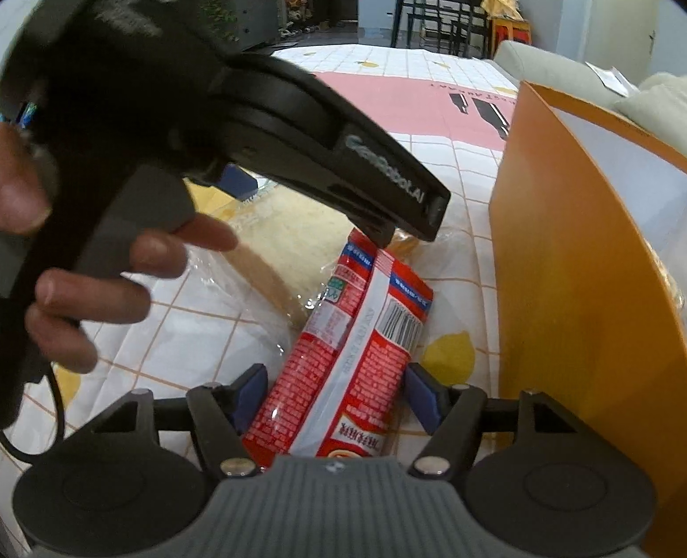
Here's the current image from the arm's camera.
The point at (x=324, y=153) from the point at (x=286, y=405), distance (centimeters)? Roughly 8.1 cm in a straight line.
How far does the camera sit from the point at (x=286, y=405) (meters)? Maybe 0.106 m.
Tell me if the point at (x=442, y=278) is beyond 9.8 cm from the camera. Yes.
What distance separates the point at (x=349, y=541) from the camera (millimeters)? It's 37 mm away.
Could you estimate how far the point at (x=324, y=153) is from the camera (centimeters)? Estimated at 7.5 cm.
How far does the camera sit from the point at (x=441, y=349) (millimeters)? That's 160 mm.
